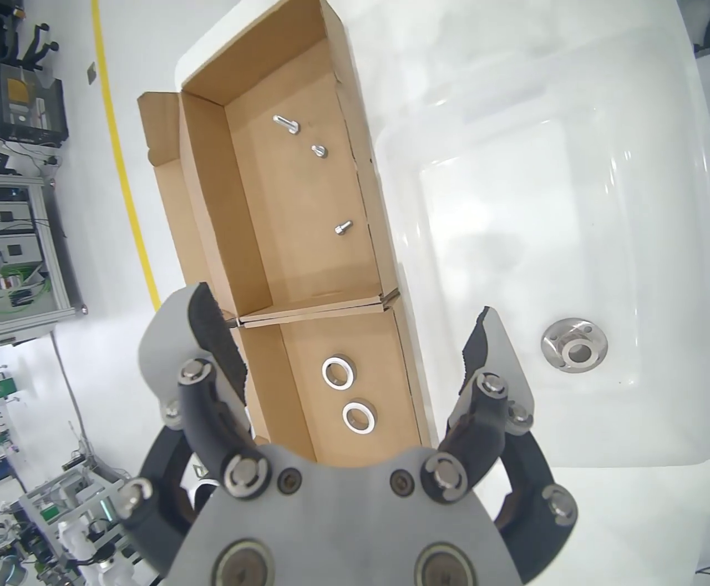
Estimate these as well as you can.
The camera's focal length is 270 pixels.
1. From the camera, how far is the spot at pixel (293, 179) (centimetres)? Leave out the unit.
35.6
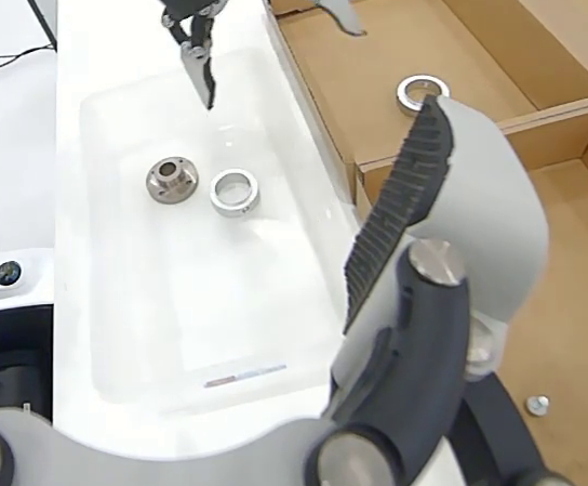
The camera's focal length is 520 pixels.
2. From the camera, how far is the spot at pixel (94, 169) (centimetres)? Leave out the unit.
55.8
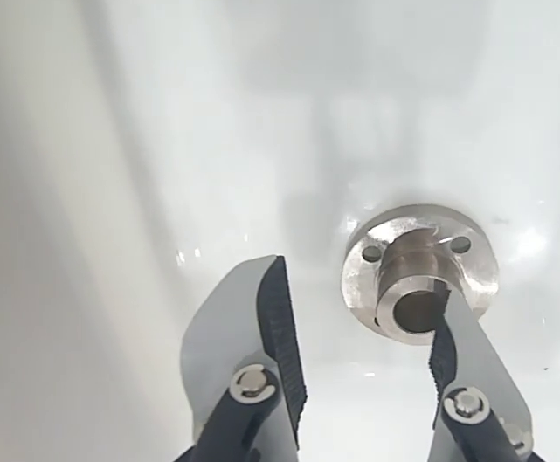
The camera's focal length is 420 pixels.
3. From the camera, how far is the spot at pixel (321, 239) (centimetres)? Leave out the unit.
15.1
